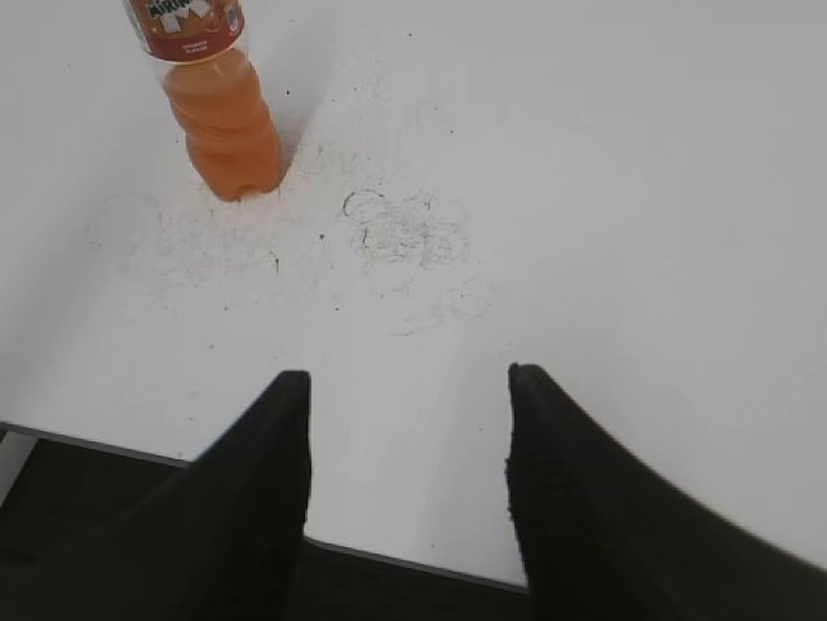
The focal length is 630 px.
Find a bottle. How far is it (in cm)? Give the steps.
Location: (197, 39)
Edges: (172, 105), (253, 71)
Span in pixels = √((253 − 172)² + (105 − 71)²) = 88 px
True span ≈ 4.8 cm
Distance from the camera = focal length × true span / span in pixels = 630 × 4.8 / 88 = 34.4 cm
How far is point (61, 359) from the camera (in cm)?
37.3
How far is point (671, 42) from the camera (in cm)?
51.1
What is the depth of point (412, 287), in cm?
39.2
